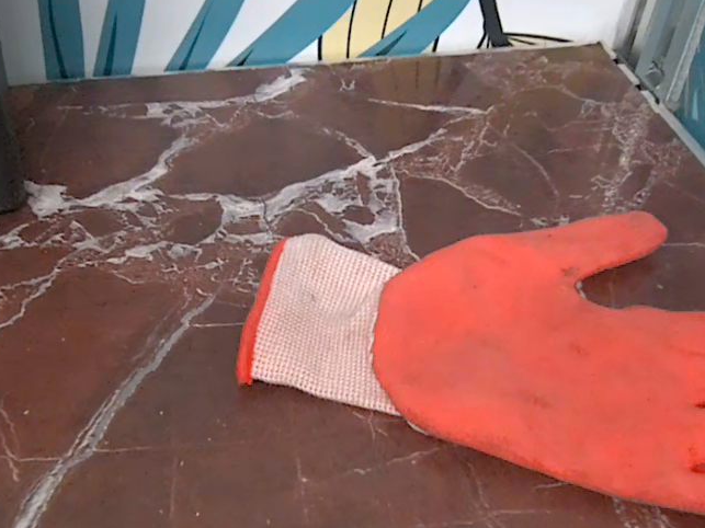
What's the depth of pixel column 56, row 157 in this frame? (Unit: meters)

0.348 meters

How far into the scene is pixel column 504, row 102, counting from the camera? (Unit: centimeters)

40.3 centimeters

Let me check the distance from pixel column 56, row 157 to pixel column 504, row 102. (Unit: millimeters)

228 millimeters

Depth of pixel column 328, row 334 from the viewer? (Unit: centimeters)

26.4 centimeters

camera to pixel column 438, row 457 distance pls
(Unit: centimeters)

24.0 centimeters

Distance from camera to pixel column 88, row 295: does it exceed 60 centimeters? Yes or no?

no

